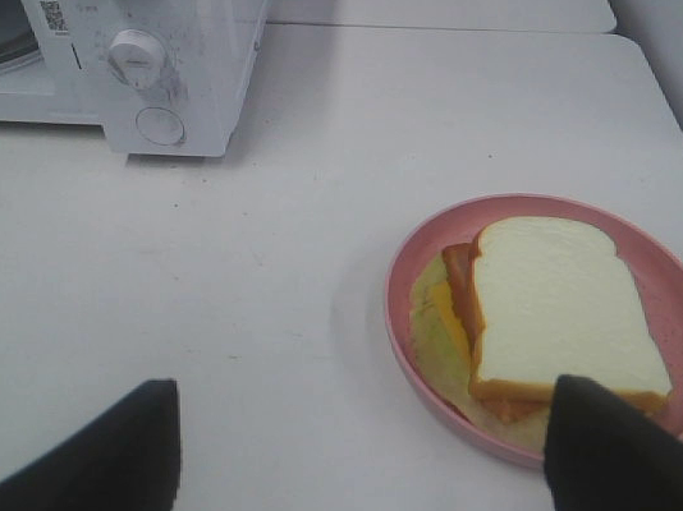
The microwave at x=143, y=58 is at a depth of 44.7 centimetres.
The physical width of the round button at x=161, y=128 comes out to 3.7 centimetres.
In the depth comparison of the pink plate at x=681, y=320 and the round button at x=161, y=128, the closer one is the pink plate.
